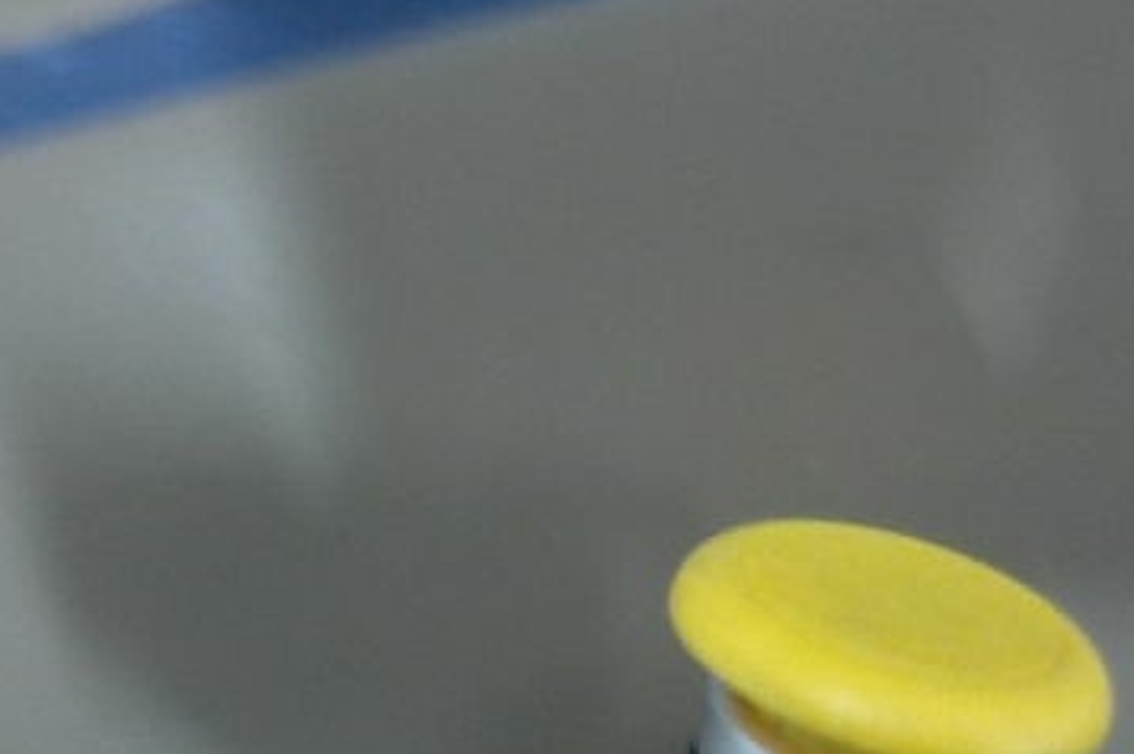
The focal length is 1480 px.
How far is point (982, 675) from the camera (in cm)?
13.6
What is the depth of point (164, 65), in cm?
15.2
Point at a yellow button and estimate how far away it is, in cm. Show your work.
Position in the image: (880, 656)
Endpoints: (672, 601), (1105, 725)
Apparent size = √((1105 - 672)² + (725 - 601)²) = 450 px
True size ≈ 4.2 cm
Depth = focal length × true size / apparent size = 1480 × 4.2 / 450 = 13.8 cm
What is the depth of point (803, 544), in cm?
15.1
